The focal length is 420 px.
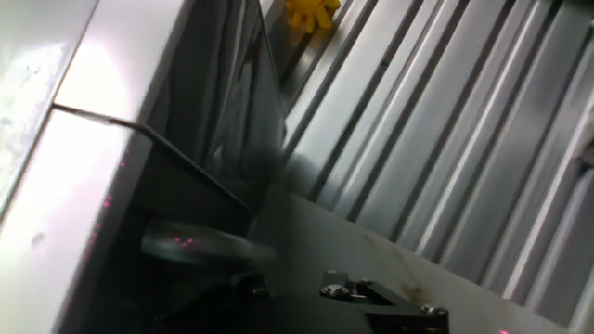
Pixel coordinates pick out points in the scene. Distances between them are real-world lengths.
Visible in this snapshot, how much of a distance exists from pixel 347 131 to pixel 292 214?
0.094m

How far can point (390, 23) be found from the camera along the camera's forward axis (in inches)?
16.32

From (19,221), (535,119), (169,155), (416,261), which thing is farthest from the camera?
(535,119)

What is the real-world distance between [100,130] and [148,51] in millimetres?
25

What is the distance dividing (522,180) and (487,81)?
0.319ft

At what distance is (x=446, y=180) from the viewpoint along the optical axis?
0.378m

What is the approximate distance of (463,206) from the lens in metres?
0.372

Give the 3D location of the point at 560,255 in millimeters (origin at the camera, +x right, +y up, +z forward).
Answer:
(223, -79, 360)

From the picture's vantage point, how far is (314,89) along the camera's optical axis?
0.402m

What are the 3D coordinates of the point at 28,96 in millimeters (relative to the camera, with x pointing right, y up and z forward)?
(-74, 18, 115)

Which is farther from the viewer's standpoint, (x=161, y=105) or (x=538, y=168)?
(x=538, y=168)

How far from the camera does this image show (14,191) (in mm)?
110

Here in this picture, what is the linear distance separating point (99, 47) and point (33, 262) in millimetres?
59

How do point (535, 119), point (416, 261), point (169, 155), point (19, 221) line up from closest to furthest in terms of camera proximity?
point (19, 221) < point (169, 155) < point (416, 261) < point (535, 119)

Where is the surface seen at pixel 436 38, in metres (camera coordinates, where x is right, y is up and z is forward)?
(0.133, 0.121, 0.407)

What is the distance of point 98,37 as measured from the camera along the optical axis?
0.389 feet

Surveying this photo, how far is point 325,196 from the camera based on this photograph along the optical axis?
0.378 m

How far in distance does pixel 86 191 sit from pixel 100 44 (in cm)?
4.2

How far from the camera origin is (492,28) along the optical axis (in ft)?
1.340

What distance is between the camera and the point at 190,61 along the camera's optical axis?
0.443 feet

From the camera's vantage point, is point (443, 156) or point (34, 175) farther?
point (443, 156)

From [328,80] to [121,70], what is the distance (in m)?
0.305

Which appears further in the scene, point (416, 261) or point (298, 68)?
point (298, 68)
